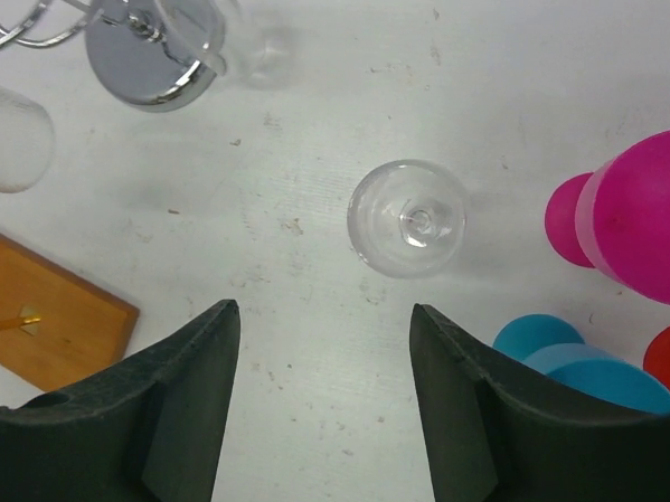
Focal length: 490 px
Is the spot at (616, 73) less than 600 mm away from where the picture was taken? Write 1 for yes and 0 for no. 1
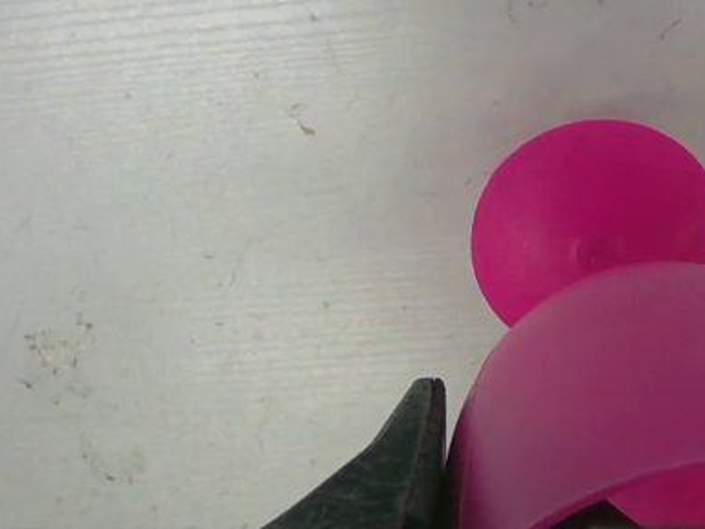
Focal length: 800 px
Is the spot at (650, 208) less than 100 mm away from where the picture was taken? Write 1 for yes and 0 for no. 0
